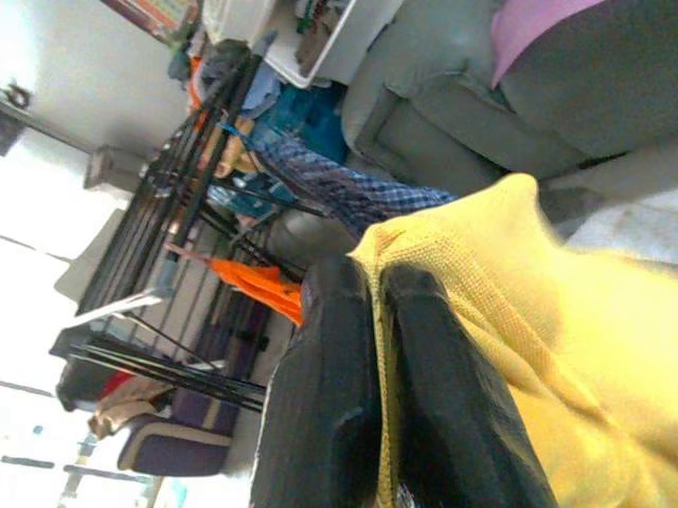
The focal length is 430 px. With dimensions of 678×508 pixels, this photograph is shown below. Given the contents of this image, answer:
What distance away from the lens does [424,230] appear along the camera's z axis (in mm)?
101

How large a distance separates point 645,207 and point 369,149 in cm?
65.5

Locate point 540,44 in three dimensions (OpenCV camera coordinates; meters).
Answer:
(0.352, -0.370, 0.754)

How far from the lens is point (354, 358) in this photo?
0.066 meters

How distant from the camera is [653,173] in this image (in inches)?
37.58

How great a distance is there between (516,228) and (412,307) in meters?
0.055

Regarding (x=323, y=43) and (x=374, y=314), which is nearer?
(x=374, y=314)

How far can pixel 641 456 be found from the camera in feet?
0.357

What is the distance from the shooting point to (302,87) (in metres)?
1.174

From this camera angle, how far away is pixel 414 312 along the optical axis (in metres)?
0.073

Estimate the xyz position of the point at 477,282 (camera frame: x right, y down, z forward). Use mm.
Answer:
(32, 7, 103)

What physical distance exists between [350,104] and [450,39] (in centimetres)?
31.8

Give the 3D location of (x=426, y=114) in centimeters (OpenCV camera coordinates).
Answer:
(19.6, -32.3, 99.6)

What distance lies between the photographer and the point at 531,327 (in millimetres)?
110

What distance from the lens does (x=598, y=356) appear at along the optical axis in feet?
0.373

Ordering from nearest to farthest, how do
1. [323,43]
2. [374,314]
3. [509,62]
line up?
1. [374,314]
2. [509,62]
3. [323,43]

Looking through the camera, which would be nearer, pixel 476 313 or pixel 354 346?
pixel 354 346

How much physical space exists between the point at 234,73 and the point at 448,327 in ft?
3.136

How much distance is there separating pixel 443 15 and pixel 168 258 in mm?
740

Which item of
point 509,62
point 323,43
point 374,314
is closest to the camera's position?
point 374,314

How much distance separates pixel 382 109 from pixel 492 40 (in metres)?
0.273

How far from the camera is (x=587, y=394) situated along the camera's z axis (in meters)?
0.109

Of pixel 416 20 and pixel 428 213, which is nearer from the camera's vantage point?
pixel 428 213
